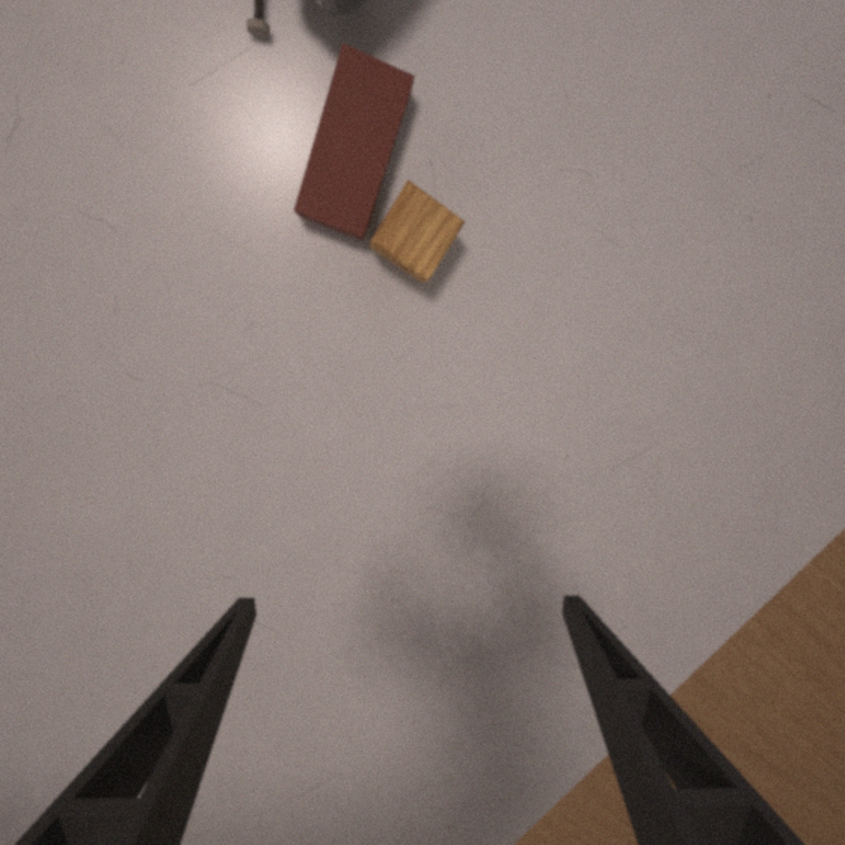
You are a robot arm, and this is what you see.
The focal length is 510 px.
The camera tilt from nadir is 15 degrees.
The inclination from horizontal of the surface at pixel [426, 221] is 0 degrees.
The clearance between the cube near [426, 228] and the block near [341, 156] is 0.5 centimetres.
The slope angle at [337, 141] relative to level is 0 degrees.
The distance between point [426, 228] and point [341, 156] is 6.0 centimetres.
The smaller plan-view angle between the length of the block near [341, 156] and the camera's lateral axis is 70 degrees.
